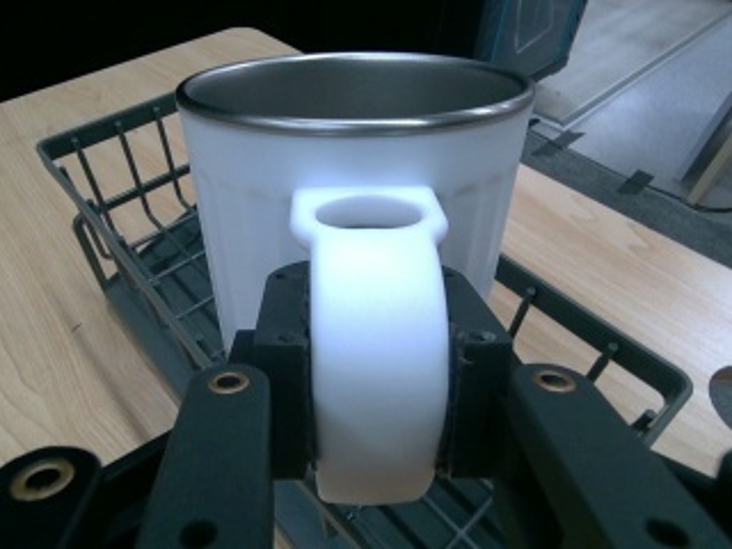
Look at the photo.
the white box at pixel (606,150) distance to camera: no white box in view
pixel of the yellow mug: no yellow mug in view
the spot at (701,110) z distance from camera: 173.8cm
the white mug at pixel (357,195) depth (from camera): 9.4cm
